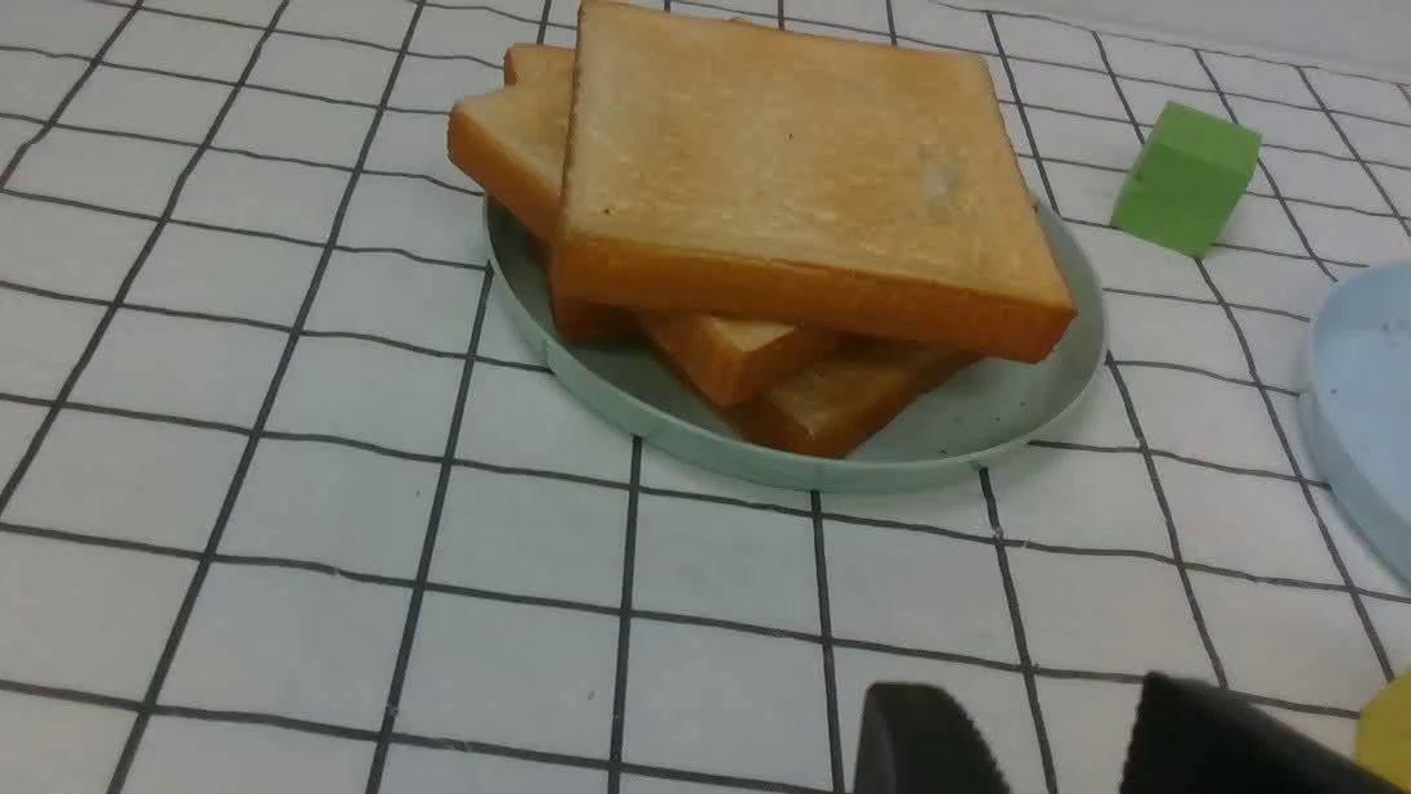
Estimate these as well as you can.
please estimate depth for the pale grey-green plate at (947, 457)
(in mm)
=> About 301 millimetres from the camera.
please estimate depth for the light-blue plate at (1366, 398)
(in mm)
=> About 363 millimetres from the camera.
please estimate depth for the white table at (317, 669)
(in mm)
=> About 247 millimetres from the camera.
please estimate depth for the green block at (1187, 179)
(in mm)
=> About 393 millimetres from the camera.
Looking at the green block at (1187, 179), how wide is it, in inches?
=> roughly 1.4 inches
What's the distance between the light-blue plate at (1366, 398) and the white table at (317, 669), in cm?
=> ~32.7 centimetres
